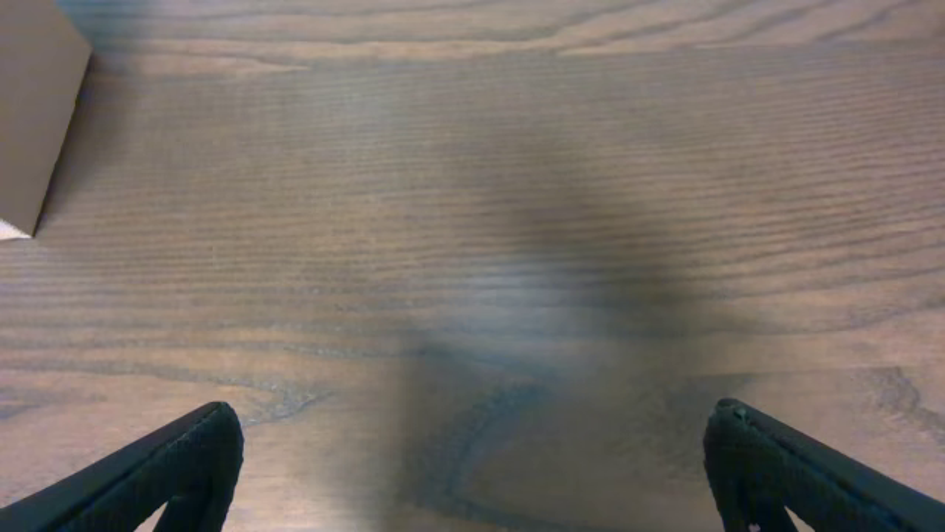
### remaining fingertip advance to the box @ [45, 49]?
around 19 cm

### Please report the left/right offset of the box from the gripper.
22 cm to the left

